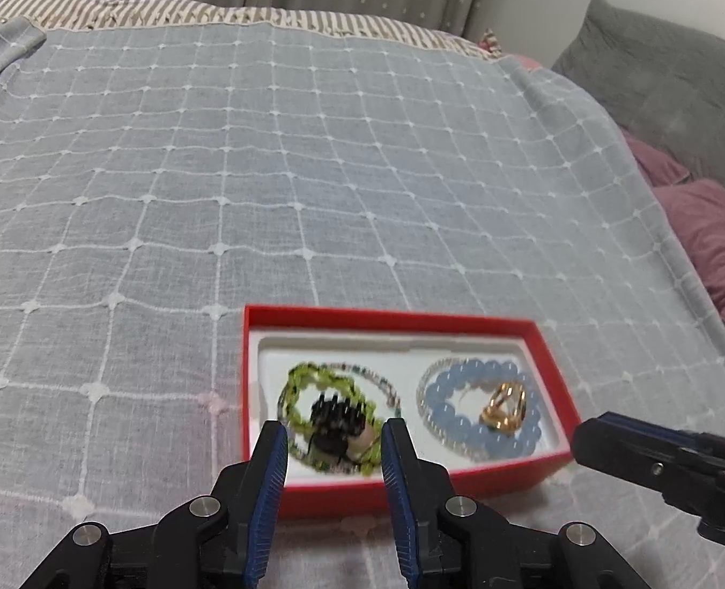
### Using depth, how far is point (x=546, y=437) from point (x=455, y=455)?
roughly 0.06 m

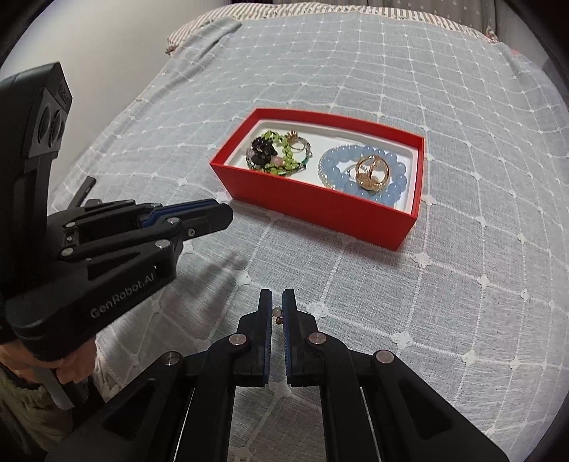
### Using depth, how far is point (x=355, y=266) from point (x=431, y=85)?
roughly 0.46 m

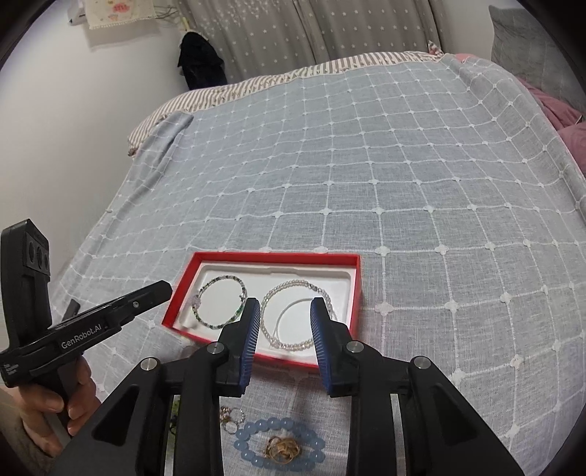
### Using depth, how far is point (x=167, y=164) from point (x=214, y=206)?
roughly 0.47 m

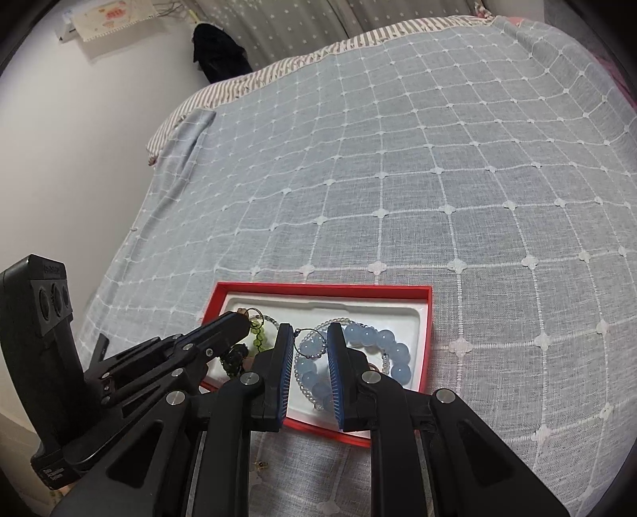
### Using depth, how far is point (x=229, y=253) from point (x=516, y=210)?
roughly 0.36 m

